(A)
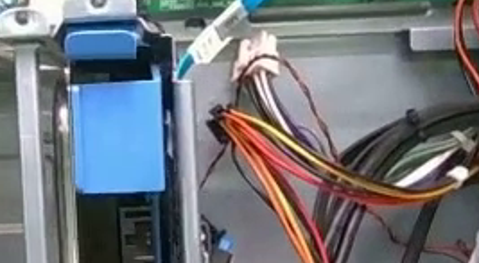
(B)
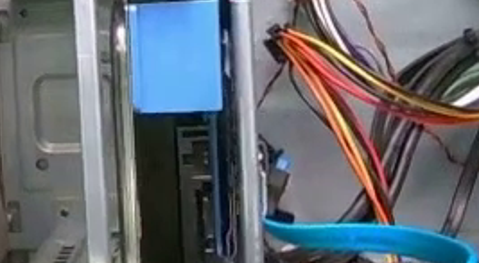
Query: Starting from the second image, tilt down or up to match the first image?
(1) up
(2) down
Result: 1
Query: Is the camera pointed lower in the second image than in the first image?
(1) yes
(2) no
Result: 1
